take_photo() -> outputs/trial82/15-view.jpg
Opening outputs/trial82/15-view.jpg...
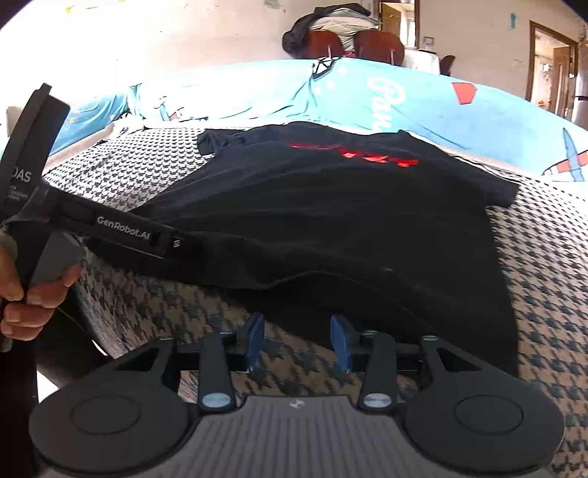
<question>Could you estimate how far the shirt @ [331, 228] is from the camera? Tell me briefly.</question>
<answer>The shirt @ [331, 228] appears at a camera distance of 26 centimetres.</answer>
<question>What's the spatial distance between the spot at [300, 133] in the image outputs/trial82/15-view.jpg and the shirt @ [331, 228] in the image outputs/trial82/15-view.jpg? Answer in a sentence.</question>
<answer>Between the spot at [300, 133] in the image outputs/trial82/15-view.jpg and the shirt @ [331, 228] in the image outputs/trial82/15-view.jpg, the distance is 30 centimetres.</answer>
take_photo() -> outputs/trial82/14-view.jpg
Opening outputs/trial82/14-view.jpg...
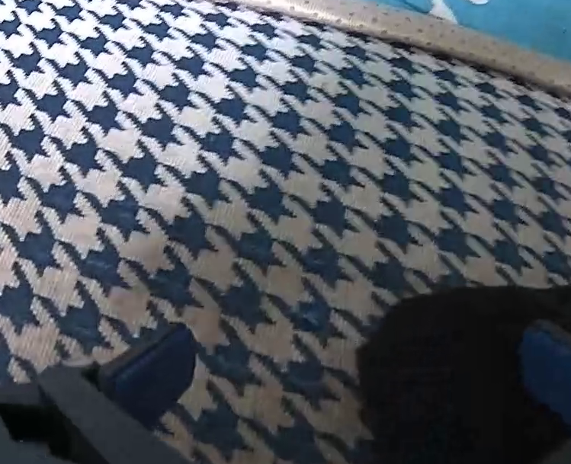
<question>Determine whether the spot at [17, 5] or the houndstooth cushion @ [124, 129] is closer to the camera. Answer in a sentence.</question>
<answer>Between the spot at [17, 5] and the houndstooth cushion @ [124, 129], the lens is nearest to the houndstooth cushion @ [124, 129].</answer>
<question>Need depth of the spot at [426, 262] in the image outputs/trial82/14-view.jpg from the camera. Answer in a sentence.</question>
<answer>The spot at [426, 262] in the image outputs/trial82/14-view.jpg lies at roughly 21 centimetres from the camera.</answer>
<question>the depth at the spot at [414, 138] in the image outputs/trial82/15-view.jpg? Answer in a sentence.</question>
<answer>As far as I can tell, the spot at [414, 138] in the image outputs/trial82/15-view.jpg is 46 centimetres from the camera.</answer>
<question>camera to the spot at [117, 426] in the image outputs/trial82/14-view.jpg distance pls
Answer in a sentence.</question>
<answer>The camera sees the spot at [117, 426] in the image outputs/trial82/14-view.jpg at a depth of 8 centimetres.</answer>
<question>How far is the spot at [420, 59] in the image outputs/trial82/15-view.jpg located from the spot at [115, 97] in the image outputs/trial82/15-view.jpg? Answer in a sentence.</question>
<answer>The direct distance between the spot at [420, 59] in the image outputs/trial82/15-view.jpg and the spot at [115, 97] in the image outputs/trial82/15-view.jpg works out to 196 centimetres.</answer>
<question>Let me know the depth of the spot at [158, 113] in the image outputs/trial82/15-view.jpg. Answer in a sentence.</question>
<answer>Looking through the camera, the spot at [158, 113] in the image outputs/trial82/15-view.jpg is about 76 centimetres away.</answer>
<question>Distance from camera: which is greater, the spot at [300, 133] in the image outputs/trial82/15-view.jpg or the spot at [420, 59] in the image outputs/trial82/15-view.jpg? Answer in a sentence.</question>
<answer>Of the spot at [300, 133] in the image outputs/trial82/15-view.jpg and the spot at [420, 59] in the image outputs/trial82/15-view.jpg, the one with the larger depth is the spot at [420, 59] in the image outputs/trial82/15-view.jpg.</answer>
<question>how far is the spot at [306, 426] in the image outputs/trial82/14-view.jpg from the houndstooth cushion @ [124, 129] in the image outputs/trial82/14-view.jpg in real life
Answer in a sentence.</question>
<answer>The spot at [306, 426] in the image outputs/trial82/14-view.jpg lies at a distance from the houndstooth cushion @ [124, 129] in the image outputs/trial82/14-view.jpg of about 14 centimetres.</answer>
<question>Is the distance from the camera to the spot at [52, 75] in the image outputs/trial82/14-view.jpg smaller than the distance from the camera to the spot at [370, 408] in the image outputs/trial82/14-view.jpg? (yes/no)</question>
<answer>No</answer>
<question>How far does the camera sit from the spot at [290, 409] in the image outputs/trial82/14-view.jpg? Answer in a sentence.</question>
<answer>The distance from the camera to the spot at [290, 409] in the image outputs/trial82/14-view.jpg is 17 centimetres.</answer>
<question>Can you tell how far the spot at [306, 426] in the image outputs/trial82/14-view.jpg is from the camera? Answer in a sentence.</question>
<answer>The spot at [306, 426] in the image outputs/trial82/14-view.jpg sits 17 centimetres from the camera.</answer>
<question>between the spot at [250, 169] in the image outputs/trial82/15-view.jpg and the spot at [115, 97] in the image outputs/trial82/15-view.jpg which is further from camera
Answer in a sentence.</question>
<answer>Of the spot at [250, 169] in the image outputs/trial82/15-view.jpg and the spot at [115, 97] in the image outputs/trial82/15-view.jpg, the camera is farther from the spot at [115, 97] in the image outputs/trial82/15-view.jpg.</answer>
